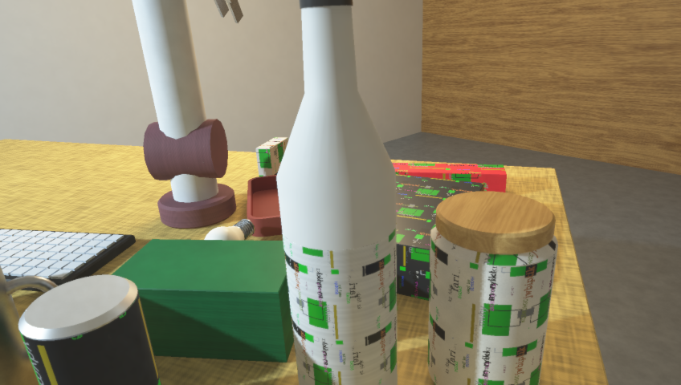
> From this vantage point, how far off is the mug at pixel (10, 334)?
About 35 cm.
> Guess how far the box at pixel (214, 298) is from the lens.
About 37 cm.
> distance camera point (55, 338)
About 25 cm.
> What's the camera's distance to point (337, 290)?
About 27 cm.
> Range to point (295, 151)?
About 26 cm.
> Depth estimate for the jar at pixel (490, 289), please.
About 29 cm.
> Give the depth of point (347, 130) relative to the camera.
About 25 cm.
> Work out which of point (103, 50) and point (249, 206) is closer to the camera.
Point (249, 206).
